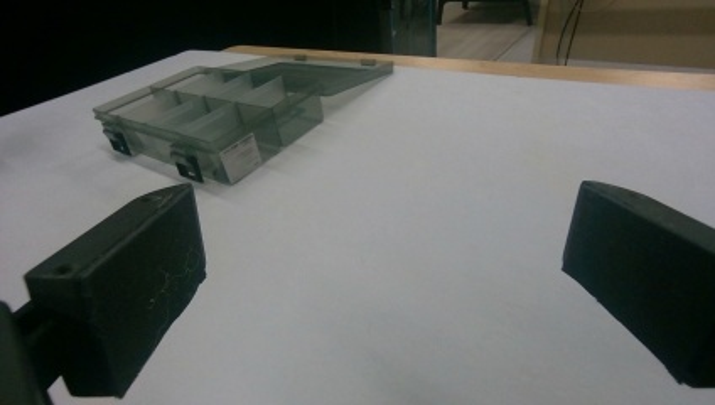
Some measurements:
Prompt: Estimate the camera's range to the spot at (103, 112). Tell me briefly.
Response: Somewhere near 13.9 inches.

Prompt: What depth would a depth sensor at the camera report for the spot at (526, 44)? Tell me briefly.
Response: 100.5 inches, roughly.

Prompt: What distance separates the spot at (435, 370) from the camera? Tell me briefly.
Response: Maybe 6.1 inches.

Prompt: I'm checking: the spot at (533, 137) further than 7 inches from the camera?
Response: yes

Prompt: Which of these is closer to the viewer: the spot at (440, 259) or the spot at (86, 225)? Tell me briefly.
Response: That's the spot at (440, 259).

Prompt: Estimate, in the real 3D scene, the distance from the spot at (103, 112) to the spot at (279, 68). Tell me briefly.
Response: About 8.9 inches, straight-line.

